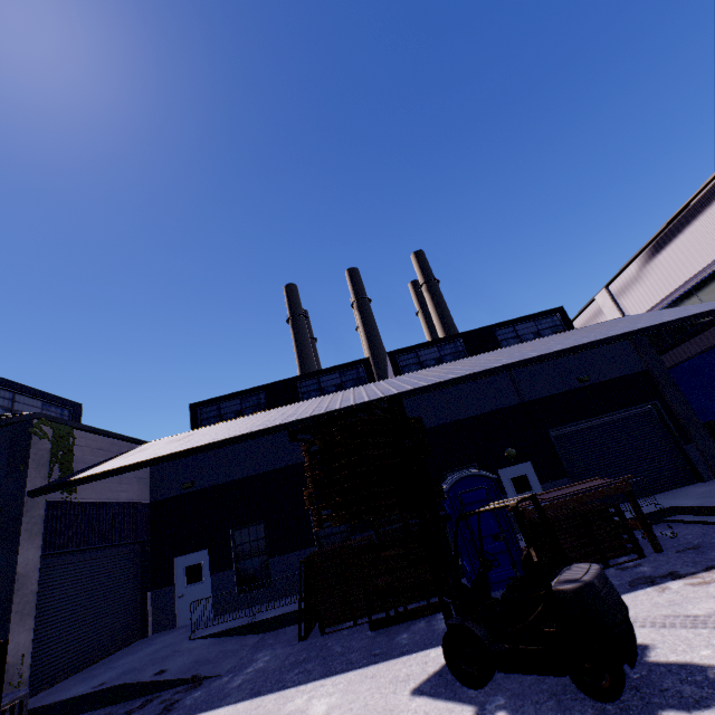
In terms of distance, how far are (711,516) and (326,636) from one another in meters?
11.4

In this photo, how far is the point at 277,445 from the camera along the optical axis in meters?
16.6

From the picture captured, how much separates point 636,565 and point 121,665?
14.2m

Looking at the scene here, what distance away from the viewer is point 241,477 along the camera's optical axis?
16172mm

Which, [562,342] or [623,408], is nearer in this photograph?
[562,342]

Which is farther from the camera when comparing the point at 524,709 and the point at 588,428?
the point at 588,428

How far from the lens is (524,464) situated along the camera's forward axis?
50.9 ft

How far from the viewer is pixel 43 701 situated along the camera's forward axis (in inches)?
353

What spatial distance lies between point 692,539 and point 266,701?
10.7 meters

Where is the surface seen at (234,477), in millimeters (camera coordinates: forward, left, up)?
(16203, 5595, -5443)

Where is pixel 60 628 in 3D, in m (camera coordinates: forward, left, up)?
(10.83, 8.98, -8.21)

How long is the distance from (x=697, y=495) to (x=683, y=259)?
913cm

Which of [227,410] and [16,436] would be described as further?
[227,410]

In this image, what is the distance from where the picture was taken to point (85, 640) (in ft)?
37.8

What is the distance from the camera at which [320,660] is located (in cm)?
779

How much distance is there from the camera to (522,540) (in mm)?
11914

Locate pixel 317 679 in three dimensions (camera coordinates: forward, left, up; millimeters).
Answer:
(6859, 761, -6184)

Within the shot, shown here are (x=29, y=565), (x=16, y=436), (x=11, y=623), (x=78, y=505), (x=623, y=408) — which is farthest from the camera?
(x=623, y=408)

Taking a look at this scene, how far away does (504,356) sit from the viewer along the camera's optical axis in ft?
43.3

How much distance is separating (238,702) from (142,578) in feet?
34.2

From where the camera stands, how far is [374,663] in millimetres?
6914

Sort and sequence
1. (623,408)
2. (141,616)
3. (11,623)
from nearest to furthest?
(11,623), (141,616), (623,408)

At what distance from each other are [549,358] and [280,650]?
35.8 ft
